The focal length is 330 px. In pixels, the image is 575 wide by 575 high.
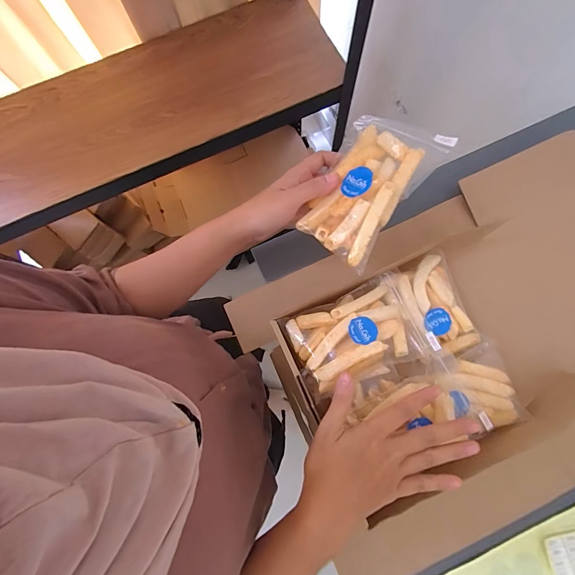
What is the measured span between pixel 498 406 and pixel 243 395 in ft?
0.885

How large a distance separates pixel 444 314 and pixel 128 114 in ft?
2.506

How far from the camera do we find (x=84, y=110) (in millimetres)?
743

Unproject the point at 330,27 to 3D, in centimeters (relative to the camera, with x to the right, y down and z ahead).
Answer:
(13.1, -79.6, 102.0)

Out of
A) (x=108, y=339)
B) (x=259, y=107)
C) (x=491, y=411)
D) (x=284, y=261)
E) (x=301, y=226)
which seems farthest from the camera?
(x=259, y=107)

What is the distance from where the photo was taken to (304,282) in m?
0.418

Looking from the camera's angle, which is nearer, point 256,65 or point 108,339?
point 108,339

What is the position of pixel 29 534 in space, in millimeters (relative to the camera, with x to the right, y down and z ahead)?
(-105, 101, 136)

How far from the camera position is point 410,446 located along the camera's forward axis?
0.290 meters

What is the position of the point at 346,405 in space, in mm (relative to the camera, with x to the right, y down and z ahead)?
(52, 105, 296)

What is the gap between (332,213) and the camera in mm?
305

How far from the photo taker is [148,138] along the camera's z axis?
2.342ft

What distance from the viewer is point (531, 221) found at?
41.9 centimetres

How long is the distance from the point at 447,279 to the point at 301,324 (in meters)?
0.175

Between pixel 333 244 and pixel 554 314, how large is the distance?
0.304m

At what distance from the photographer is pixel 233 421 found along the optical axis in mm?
317

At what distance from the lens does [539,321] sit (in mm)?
396

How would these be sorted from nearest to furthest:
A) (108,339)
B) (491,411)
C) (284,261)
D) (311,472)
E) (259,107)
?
1. (108,339)
2. (311,472)
3. (491,411)
4. (284,261)
5. (259,107)

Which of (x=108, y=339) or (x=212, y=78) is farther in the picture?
(x=212, y=78)

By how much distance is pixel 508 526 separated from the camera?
0.356m

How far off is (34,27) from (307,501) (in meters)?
1.018

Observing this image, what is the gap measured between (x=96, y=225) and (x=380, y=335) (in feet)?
3.131

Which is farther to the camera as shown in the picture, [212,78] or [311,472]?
[212,78]
